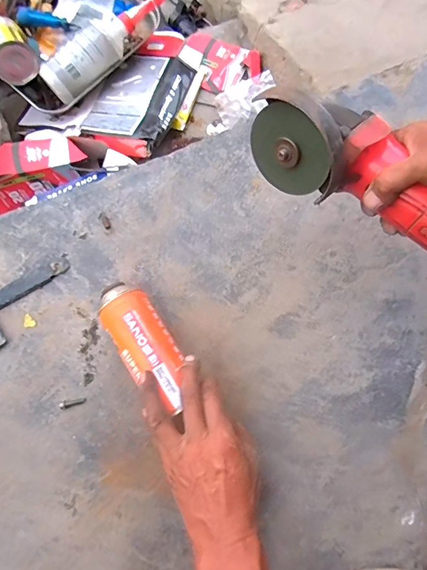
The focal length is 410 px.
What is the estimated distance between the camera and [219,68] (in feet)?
2.48

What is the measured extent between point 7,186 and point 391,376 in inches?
24.38

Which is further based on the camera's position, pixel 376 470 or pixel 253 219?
pixel 253 219

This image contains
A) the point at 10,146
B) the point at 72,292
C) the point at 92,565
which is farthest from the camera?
the point at 10,146

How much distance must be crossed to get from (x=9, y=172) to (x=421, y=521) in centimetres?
70.7

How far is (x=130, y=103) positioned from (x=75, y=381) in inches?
18.14

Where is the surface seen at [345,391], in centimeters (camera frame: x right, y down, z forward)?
(15.5, 12.5, 48.6)

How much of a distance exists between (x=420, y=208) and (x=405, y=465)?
289 millimetres

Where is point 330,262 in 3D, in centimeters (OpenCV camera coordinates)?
(15.2, -2.9, 53.1)

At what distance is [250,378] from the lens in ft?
1.62

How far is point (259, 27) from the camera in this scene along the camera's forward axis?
713 millimetres

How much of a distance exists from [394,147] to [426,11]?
458 millimetres

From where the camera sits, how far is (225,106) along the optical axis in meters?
0.71

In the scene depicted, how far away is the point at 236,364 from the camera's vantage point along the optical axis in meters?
0.50

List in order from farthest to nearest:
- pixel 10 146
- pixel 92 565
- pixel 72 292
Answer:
1. pixel 10 146
2. pixel 72 292
3. pixel 92 565

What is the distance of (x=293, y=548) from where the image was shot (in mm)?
448

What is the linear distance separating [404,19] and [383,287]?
0.47 meters

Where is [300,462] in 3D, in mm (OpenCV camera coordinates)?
(98, 201, 470)

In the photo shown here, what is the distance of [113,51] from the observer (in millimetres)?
650

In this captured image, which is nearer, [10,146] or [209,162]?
[209,162]

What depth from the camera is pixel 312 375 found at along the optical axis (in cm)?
49.2

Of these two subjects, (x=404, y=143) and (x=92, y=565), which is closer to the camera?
(x=404, y=143)

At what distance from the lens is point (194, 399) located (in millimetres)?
414
